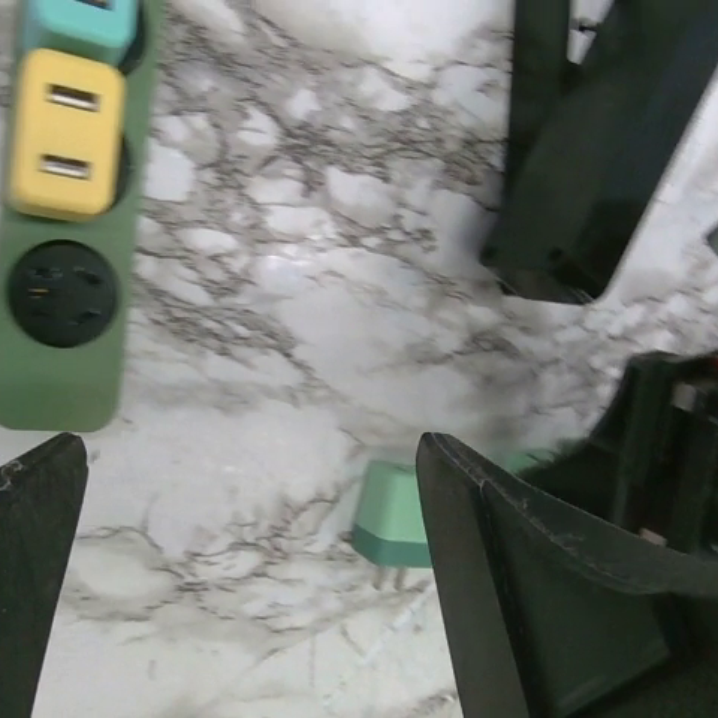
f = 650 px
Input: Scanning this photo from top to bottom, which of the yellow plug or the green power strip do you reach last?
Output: the green power strip
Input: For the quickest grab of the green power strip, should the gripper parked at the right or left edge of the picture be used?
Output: left
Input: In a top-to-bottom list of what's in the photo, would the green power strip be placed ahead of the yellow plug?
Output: no
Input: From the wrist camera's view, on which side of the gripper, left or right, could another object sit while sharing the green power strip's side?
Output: left
